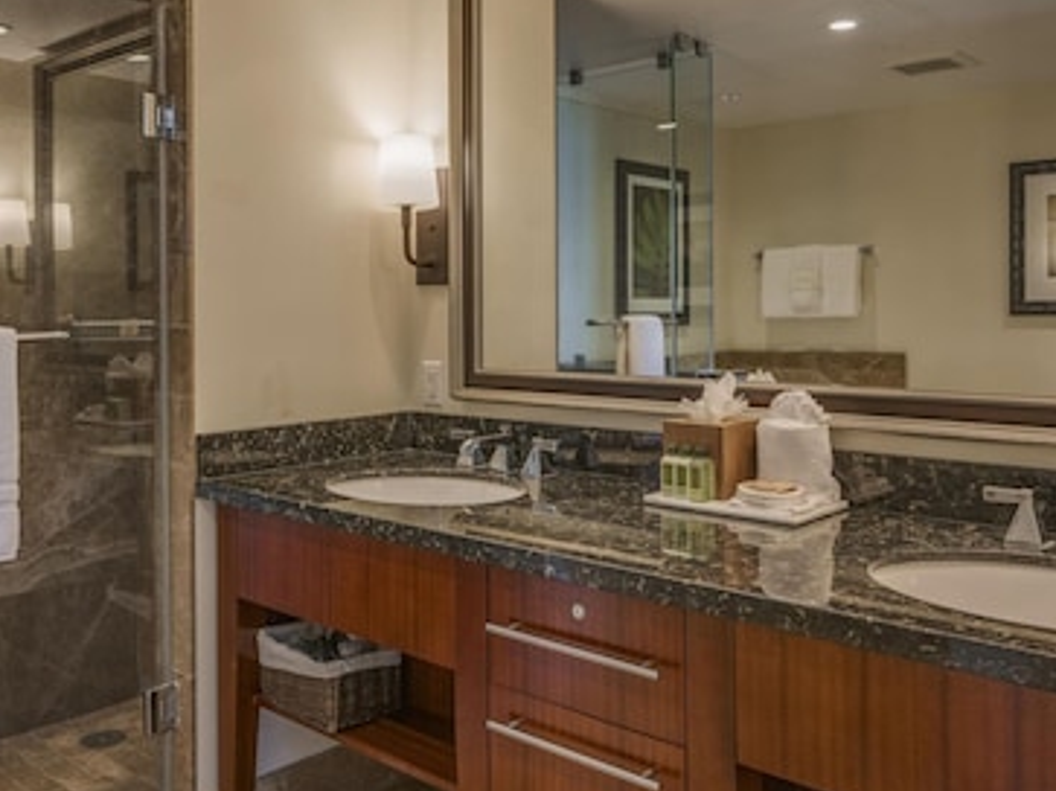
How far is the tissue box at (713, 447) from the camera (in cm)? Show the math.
Edges: (661, 450), (757, 450)
Physical size ≈ 18.1 cm
Apparent size = 757 - 661 = 96 px
Focal length ≈ 1010 px
Distance = focal length × physical size / apparent size = 1010 × 18.1 / 96 = 190.4 cm
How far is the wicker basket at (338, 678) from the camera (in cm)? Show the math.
Edges: (257, 656), (402, 704)
Physical size ≈ 32.6 cm
Apparent size = √((402 - 257)² + (704 - 656)²) = 153 px
Distance = focal length × physical size / apparent size = 1010 × 32.6 / 153 = 215.2 cm
